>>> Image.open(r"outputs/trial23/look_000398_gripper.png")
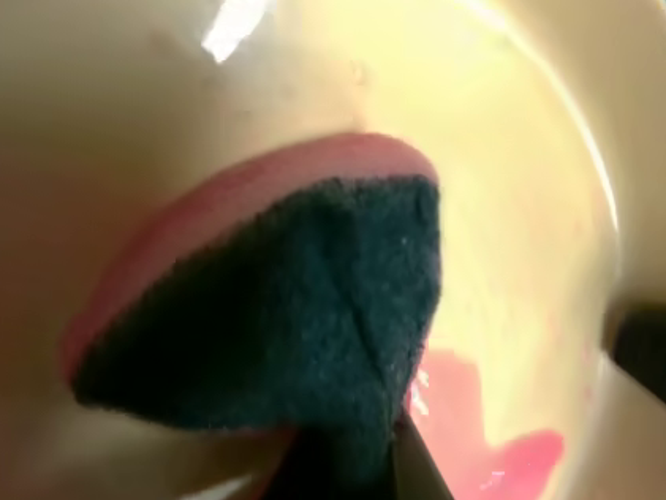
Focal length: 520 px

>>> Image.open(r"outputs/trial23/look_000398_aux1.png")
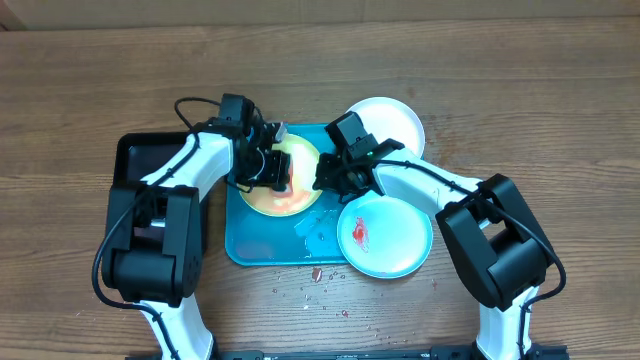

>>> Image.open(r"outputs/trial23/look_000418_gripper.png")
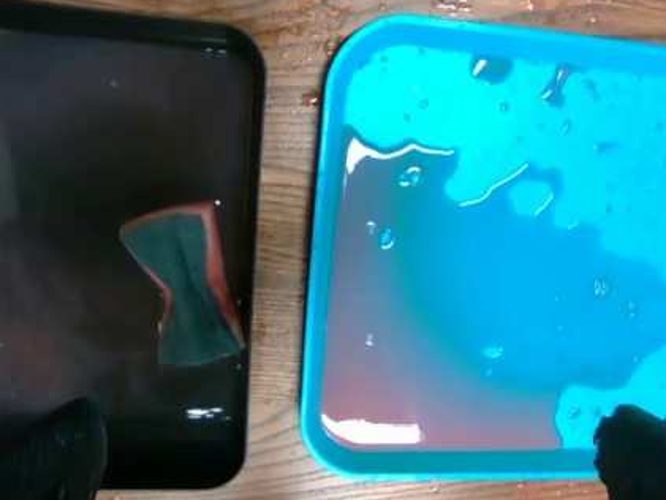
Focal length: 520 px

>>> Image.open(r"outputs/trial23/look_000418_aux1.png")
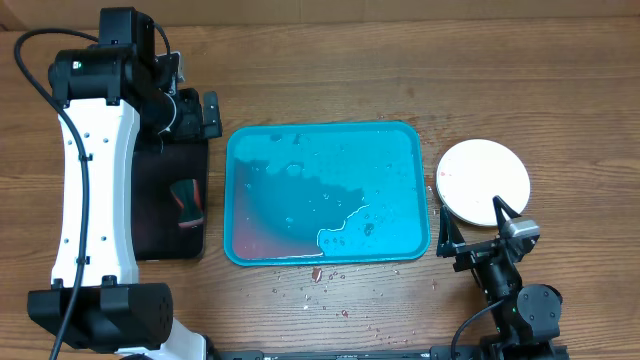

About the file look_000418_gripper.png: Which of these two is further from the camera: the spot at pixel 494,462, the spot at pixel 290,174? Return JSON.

{"answer": "spot at pixel 494,462"}

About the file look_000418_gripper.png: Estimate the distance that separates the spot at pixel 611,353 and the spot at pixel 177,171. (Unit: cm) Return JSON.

{"answer_cm": 32.6}

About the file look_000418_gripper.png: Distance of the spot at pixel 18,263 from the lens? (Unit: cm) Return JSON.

{"answer_cm": 31.6}

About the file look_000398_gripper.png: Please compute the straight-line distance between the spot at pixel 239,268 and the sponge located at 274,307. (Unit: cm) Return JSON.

{"answer_cm": 0.8}

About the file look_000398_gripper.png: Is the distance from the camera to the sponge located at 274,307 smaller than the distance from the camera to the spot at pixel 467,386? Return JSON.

{"answer": true}

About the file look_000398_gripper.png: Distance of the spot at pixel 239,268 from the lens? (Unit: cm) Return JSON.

{"answer_cm": 7.5}

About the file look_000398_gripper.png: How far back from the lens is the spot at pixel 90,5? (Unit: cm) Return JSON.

{"answer_cm": 6.8}

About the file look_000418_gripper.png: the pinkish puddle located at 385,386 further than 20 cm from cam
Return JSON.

{"answer": true}

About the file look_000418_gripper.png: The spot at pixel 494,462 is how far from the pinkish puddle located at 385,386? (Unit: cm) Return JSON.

{"answer_cm": 10.5}

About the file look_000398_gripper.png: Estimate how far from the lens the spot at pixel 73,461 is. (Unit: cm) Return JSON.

{"answer_cm": 8.4}

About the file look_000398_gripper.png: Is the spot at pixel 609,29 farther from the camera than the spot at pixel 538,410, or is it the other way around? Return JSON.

{"answer": "spot at pixel 538,410"}

